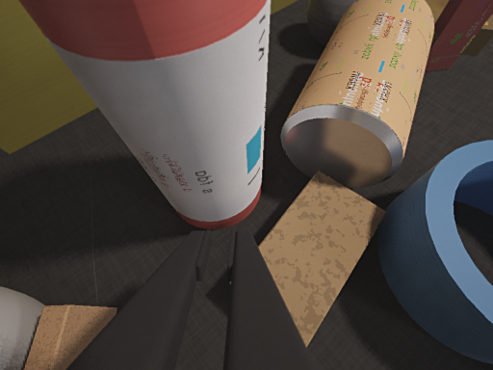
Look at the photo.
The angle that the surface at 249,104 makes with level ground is 90 deg.
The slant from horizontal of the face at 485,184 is 90 deg.
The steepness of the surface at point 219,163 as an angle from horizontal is 90 deg.
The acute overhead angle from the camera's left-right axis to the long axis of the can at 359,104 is 64 deg.
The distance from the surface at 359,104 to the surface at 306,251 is 74 millimeters.
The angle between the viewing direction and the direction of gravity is 28 deg.
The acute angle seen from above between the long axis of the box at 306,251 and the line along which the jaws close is 51 deg.
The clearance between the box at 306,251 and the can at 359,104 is 4 millimeters.
